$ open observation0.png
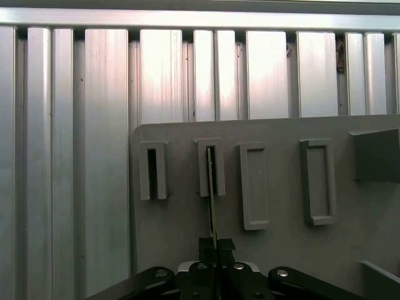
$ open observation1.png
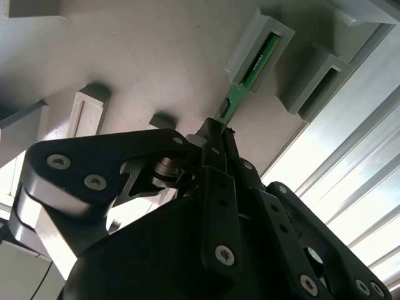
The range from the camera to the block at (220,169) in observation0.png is 15.3 cm.
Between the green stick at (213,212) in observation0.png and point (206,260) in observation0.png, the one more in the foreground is point (206,260) in observation0.png.
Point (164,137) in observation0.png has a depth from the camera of 17.2 cm.
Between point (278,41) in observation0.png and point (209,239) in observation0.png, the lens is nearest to point (209,239) in observation0.png.
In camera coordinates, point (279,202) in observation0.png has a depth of 17.6 cm.
